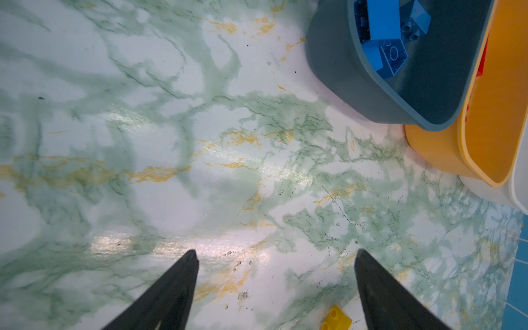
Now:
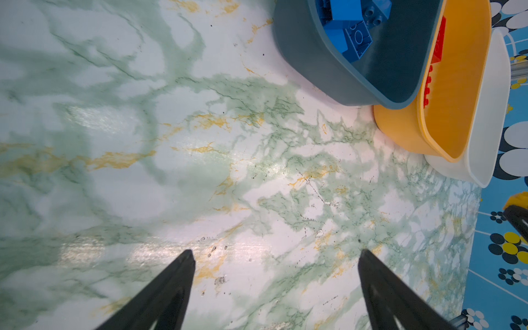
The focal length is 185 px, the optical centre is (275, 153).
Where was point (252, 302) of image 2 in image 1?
[272, 320]
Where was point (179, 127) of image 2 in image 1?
[213, 143]
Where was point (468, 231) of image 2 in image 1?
[507, 260]
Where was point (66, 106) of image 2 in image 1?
[116, 124]
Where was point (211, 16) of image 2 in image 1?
[248, 36]
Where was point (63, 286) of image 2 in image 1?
[104, 290]
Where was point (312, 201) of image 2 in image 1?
[337, 219]
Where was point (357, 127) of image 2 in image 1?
[387, 144]
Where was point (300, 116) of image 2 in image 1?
[329, 133]
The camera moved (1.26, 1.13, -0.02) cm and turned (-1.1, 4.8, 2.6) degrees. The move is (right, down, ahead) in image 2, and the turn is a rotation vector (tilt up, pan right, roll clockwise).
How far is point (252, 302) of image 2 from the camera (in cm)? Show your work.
Match in image 1: (272, 320)
Lens distortion: small, but non-square pixels can throw off triangulation
Depth by eye ≈ 18.8 cm
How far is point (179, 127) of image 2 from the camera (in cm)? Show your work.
Match in image 1: (213, 143)
Lens distortion: small
With the camera's turn undone = (213, 143) rotated by (1.1, -4.8, -2.6) degrees = (195, 142)
Disparity in x = 195 - 179 = 16 px
Pixels from centre = 195 - 275 = -80 px
Depth = (focal length * move right - pixels from centre * move ahead) / disparity = (185 * 1.26 - (-80) * (-0.02)) / 16 = (233.1 - 1.6) / 16 = 231.5 / 16 = 14.5 cm
